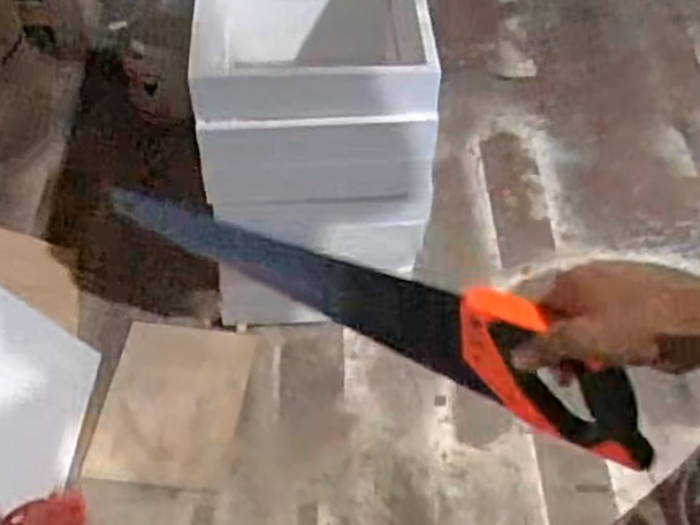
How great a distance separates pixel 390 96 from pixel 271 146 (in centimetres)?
20.9

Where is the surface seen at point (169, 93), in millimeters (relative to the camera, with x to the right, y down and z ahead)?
(-518, -485, 2450)

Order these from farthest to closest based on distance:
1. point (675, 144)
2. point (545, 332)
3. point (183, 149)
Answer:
point (183, 149), point (675, 144), point (545, 332)

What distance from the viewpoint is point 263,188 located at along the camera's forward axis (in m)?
1.412

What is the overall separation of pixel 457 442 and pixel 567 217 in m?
0.625

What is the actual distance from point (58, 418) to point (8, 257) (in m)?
0.340

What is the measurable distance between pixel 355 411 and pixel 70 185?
1.119 metres

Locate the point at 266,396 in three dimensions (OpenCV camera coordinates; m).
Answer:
(-0.159, 0.256, 1.622)

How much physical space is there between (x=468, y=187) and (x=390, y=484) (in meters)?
0.791

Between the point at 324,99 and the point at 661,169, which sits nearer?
the point at 324,99

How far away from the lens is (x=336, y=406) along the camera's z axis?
1.647m

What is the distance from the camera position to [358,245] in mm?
1528

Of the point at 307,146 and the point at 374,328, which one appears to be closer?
the point at 374,328

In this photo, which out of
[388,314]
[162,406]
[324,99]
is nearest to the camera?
[388,314]

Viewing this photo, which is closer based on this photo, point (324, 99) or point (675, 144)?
point (324, 99)

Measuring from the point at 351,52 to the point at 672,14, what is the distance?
3.138 feet

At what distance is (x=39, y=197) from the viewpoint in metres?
2.100

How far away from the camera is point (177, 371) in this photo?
1.597 m

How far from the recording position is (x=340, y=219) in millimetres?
1469

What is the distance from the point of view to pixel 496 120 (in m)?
2.175

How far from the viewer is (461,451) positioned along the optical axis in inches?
61.04

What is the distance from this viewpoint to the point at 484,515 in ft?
4.884

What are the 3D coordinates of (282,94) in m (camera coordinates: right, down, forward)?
(-0.100, -0.248, 1.259)
